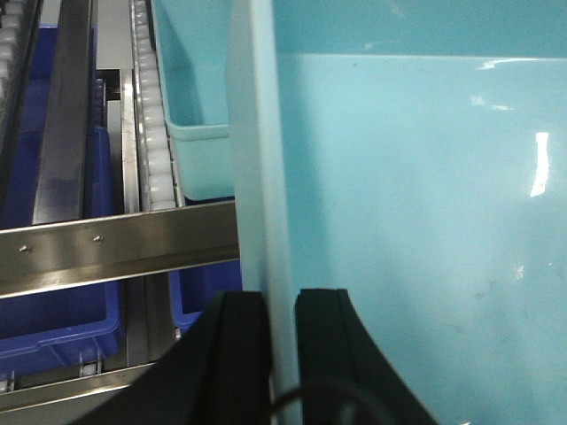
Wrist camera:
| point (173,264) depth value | 44.3 centimetres. |
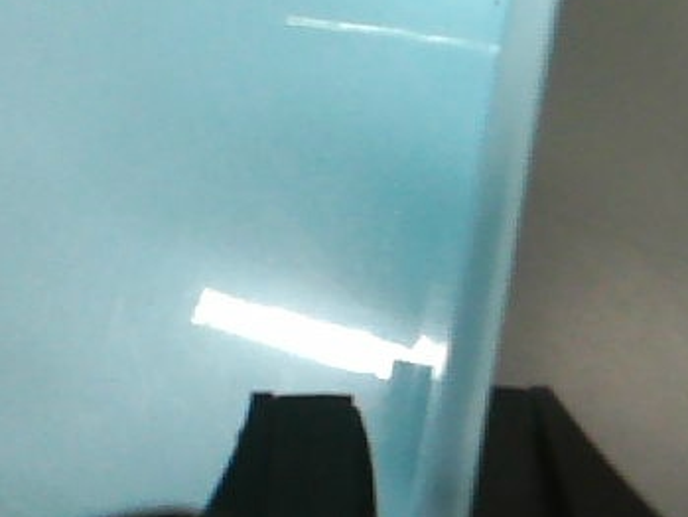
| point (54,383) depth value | 20.8 centimetres. |
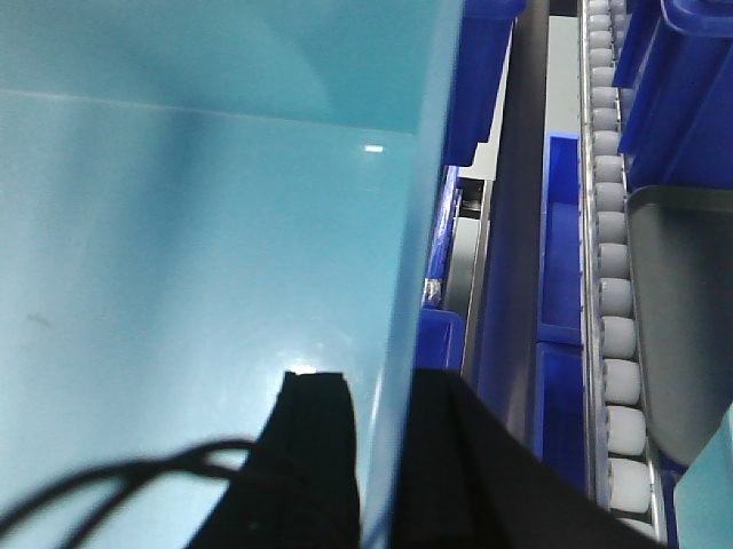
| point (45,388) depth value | 22.9 centimetres. |
